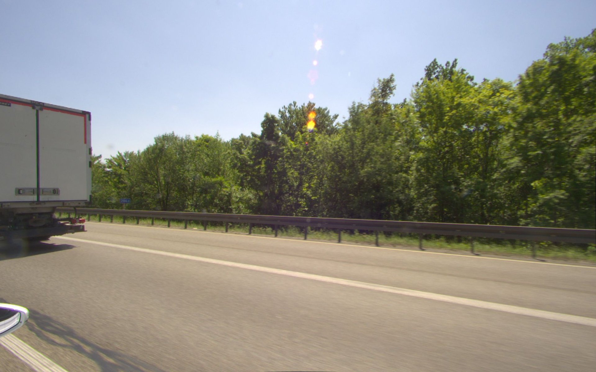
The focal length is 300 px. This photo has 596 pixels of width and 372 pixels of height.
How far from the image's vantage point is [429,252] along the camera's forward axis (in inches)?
330

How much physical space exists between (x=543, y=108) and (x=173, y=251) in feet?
52.6

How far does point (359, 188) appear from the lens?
1725cm

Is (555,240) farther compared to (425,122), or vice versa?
(425,122)

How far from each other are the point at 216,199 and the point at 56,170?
17.7 metres

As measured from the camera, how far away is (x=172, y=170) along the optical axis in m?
22.3

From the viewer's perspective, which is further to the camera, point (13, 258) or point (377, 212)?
point (377, 212)

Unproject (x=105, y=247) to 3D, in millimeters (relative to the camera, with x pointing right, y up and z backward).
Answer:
(-5584, -1564, -8837)

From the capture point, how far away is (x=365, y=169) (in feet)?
47.8

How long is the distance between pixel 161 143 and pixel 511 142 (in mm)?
23225

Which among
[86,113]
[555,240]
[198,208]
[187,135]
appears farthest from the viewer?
[187,135]

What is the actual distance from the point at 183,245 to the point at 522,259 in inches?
358

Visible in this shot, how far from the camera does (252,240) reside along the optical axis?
10374mm

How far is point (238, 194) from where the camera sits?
26.9 m

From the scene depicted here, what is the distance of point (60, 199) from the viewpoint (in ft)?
27.1

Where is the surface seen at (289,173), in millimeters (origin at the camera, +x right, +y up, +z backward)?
(-635, 1310, -22300)

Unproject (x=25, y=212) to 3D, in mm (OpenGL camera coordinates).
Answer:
(-6772, -501, -7575)

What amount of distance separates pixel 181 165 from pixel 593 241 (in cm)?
2199

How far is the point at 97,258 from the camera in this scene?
288 inches

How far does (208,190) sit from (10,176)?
52.5 feet

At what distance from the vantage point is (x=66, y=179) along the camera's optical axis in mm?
8383

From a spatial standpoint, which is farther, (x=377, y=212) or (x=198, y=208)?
(x=198, y=208)

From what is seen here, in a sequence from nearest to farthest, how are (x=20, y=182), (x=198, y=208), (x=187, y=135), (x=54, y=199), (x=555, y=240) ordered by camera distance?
(x=555, y=240)
(x=20, y=182)
(x=54, y=199)
(x=198, y=208)
(x=187, y=135)
